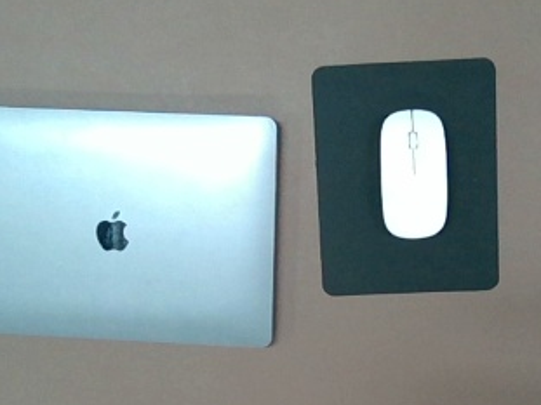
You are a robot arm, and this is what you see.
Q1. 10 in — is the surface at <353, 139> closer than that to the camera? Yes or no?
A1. No

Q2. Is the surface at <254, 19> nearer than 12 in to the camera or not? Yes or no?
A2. No

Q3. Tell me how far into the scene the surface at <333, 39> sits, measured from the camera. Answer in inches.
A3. 24.5

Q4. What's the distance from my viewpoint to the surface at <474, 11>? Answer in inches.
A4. 23.7

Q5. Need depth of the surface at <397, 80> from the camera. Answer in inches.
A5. 24.1

